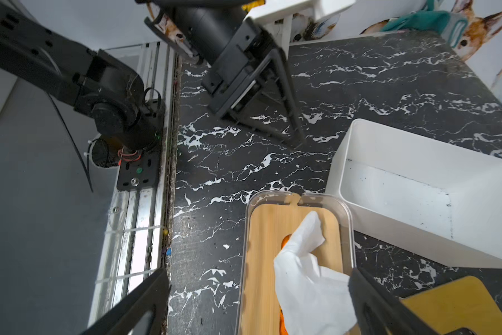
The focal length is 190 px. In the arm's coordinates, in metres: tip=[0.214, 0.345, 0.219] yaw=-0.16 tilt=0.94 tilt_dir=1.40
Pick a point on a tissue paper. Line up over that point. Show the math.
Tissue paper: pixel (311, 287)
Spot straight below the gripper: (259, 275)
Offset right in the picture ≈ 0.044 m
Offset up in the picture ≈ -0.008 m
Picture right, in the arm's axes = (cos(yaw), sin(yaw)) = (cos(-0.16), sin(-0.16)) = (0.987, -0.159)
Picture up, in the arm's axes = (-sin(yaw), cos(yaw)) = (0.159, 0.987)
Move = offset right × picture right + offset up × picture up = 0.044 × (0.987, -0.159) + (-0.008) × (0.159, 0.987) = (0.042, -0.015) m
Goal = tip + move = (0.214, 0.345) + (0.042, -0.015) = (0.256, 0.330) m
Distance to move = √(0.042² + (-0.015)²) = 0.045 m
Lined up to begin with (within 0.02 m)? 0.045 ≥ 0.02, so no
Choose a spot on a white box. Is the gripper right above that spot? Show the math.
White box: pixel (434, 197)
Spot straight below the gripper: (259, 275)
Offset right in the picture ≈ 0.304 m
Offset up in the picture ≈ 0.114 m
Picture right, in the arm's axes = (cos(yaw), sin(yaw)) = (cos(-0.16), sin(-0.16)) = (0.987, -0.159)
Picture up, in the arm's axes = (-sin(yaw), cos(yaw)) = (0.159, 0.987)
Move = offset right × picture right + offset up × picture up = 0.304 × (0.987, -0.159) + 0.114 × (0.159, 0.987) = (0.318, 0.064) m
Goal = tip + move = (0.214, 0.345) + (0.318, 0.064) = (0.532, 0.409) m
Distance to move = √(0.318² + 0.064²) = 0.324 m
Lined up (within 0.02 m)? 0.324 ≥ 0.02, so no
